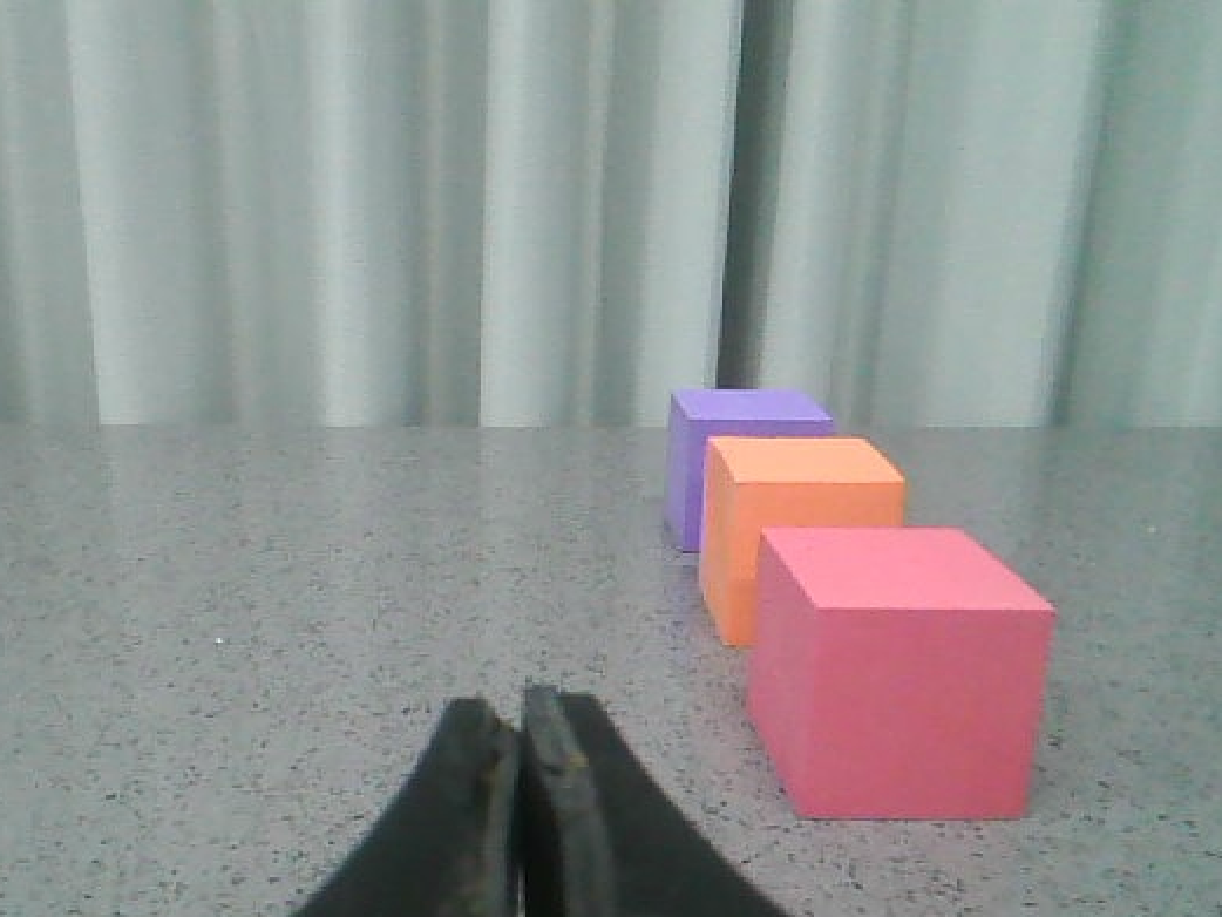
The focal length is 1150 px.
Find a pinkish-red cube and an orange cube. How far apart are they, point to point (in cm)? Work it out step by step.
Pinkish-red cube: at (901, 646), depth ~ 29.0 cm
Orange cube: at (765, 481), depth ~ 39.0 cm
Gap across the image ~ 4.5 cm
Depth gap = 39.0 - 29.0 = 10.0 cm
Total distance = sqrt(gap across the image**2 + depth gap**2) = sqrt(4.5**2 + 10.0**2) = 11.0 cm
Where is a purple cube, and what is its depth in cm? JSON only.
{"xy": [704, 411], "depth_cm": 49.6}
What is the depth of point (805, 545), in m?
0.33
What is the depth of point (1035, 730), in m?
0.30
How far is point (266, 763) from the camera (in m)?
0.33
